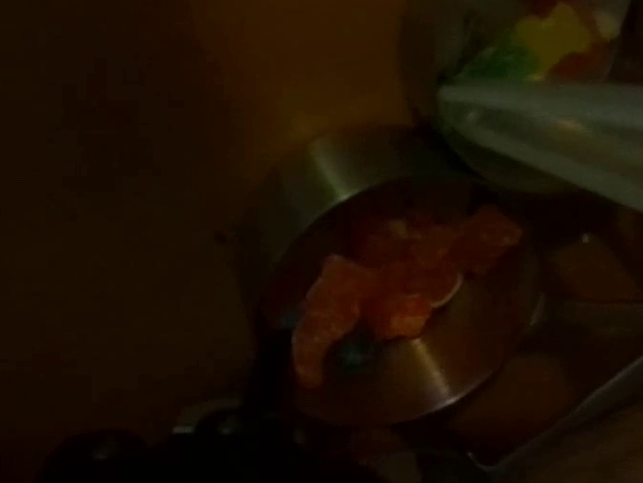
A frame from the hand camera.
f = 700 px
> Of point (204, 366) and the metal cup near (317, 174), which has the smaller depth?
the metal cup near (317, 174)
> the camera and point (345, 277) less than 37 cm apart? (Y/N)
Y
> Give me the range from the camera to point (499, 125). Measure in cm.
approx. 14.4 cm
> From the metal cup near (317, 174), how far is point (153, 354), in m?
approx. 0.070 m
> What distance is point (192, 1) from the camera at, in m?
approx. 0.149 m
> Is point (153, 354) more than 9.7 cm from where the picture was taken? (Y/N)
Y
